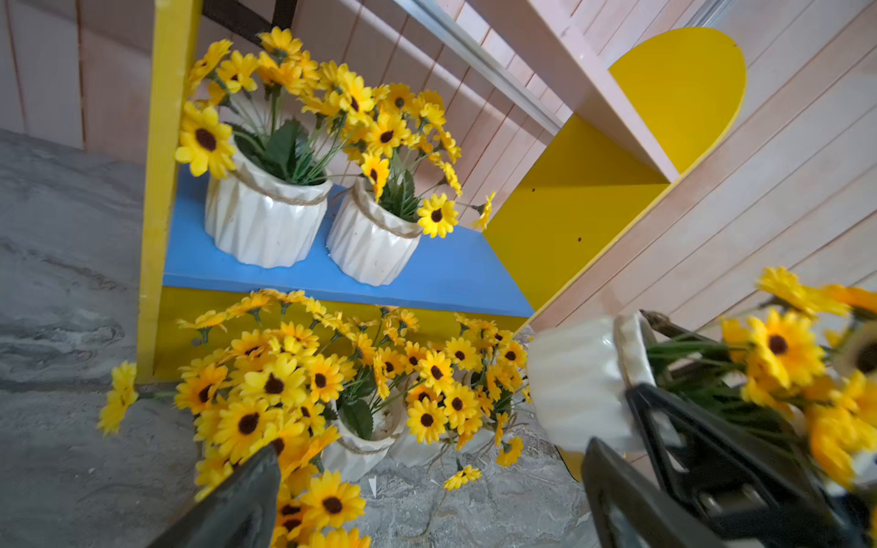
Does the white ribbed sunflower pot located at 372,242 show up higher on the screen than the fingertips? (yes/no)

Yes.

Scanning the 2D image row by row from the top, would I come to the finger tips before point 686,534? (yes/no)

Yes.

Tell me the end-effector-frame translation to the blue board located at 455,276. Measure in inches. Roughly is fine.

Shift 1 inch to the right, 4 inches down and 13 inches forward.

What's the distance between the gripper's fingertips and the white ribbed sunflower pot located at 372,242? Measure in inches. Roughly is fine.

I estimate 9 inches.

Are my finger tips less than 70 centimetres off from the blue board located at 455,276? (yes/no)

Yes.

